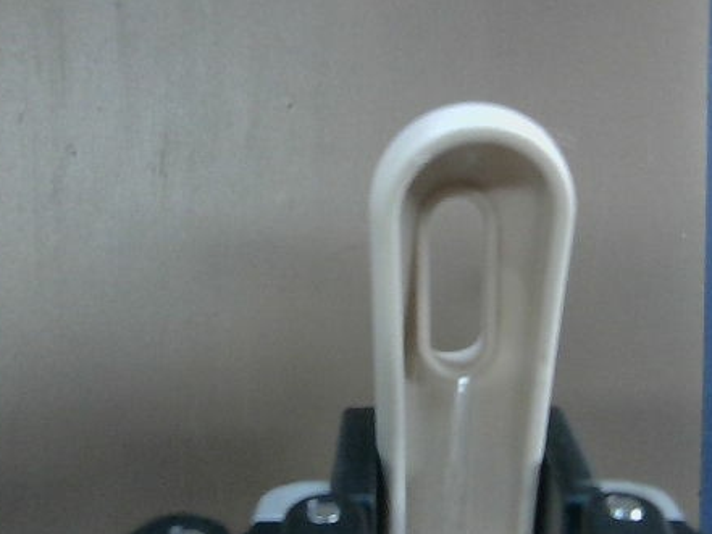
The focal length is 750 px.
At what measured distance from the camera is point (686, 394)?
22.8 cm

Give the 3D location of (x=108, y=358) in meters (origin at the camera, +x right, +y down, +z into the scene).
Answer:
(-0.075, 0.028, 0.231)

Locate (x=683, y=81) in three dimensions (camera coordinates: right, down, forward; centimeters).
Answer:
(10.2, -5.8, 22.8)

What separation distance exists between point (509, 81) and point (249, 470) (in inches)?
5.68

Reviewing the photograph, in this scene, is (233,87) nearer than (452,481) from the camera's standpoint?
No

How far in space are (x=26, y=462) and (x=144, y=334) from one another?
2.08 inches

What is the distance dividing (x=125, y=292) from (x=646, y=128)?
16.8 cm

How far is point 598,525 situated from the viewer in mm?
100

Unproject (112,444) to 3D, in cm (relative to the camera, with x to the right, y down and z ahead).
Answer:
(-7.4, 5.4, 23.1)

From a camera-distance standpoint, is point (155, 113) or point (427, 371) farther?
point (155, 113)

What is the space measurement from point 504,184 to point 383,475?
5.6cm

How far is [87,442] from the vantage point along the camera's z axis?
0.759 ft

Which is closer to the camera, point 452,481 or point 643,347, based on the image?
point 452,481

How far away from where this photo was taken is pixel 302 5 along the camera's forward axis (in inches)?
9.05

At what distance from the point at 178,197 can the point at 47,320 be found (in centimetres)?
5.4

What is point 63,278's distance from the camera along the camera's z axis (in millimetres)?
231

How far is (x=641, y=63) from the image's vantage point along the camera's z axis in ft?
0.750

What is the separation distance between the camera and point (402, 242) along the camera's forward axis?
0.413 feet

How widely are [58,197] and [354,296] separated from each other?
3.70 inches

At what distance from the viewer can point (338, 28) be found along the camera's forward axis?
0.230 meters

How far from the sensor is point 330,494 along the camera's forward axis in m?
0.112
